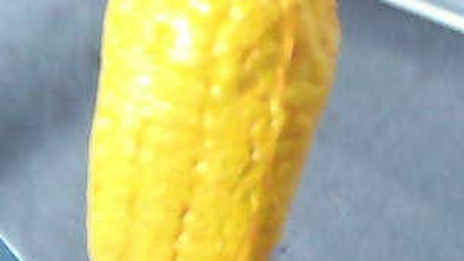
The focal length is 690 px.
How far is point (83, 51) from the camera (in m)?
0.532
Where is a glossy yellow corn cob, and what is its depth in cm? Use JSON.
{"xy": [209, 128], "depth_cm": 10.5}
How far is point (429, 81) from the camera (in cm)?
40.8
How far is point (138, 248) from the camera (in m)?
0.115
